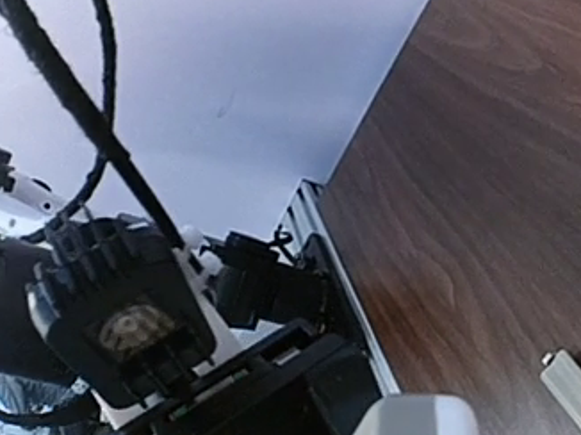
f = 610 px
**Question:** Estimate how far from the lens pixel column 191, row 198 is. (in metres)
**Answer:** Its depth is about 0.787 m.

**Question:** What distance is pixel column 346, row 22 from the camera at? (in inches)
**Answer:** It's about 27.3 in away.

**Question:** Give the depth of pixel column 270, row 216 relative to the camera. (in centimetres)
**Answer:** Around 82.2 cm.

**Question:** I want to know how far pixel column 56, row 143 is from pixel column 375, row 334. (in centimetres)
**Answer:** Around 45.6 cm, point to point.

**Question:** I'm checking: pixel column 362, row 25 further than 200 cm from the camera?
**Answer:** No.

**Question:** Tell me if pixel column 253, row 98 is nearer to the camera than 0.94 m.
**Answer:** Yes.

